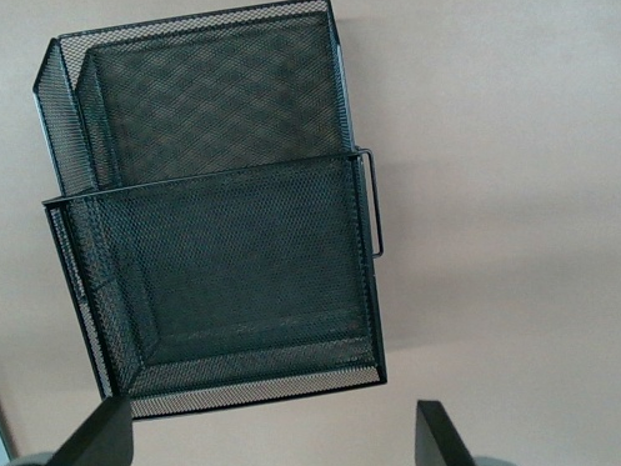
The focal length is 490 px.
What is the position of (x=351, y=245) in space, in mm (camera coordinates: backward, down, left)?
(-538, 14, -46)

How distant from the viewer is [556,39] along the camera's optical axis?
1.635 feet

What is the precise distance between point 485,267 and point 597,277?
5.33 inches

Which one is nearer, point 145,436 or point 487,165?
point 487,165

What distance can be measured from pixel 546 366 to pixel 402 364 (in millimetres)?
176

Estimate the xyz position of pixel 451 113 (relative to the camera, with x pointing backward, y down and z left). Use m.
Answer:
(-0.512, -0.127, -0.150)

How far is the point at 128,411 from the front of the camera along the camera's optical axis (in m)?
0.146

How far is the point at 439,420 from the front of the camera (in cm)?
13.2

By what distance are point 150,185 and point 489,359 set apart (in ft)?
1.430

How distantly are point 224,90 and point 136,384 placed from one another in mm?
306

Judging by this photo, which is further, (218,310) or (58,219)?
(218,310)

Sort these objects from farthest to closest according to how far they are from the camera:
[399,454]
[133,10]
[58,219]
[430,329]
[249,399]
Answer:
[399,454] > [430,329] > [133,10] > [249,399] > [58,219]

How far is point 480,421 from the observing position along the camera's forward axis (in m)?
0.598

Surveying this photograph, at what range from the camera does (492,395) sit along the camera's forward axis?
1.935ft

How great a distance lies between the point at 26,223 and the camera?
52.7 cm

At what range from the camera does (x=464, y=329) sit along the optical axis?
56.9 centimetres

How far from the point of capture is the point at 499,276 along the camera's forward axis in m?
0.555

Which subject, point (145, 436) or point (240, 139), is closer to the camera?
point (240, 139)

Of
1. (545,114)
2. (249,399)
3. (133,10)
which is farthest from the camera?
(545,114)

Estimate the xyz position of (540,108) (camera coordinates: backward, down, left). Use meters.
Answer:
(-0.514, -0.133, -0.245)

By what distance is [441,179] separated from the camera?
52.8cm

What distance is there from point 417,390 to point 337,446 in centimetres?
12.3

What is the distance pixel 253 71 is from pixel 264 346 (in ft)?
0.954
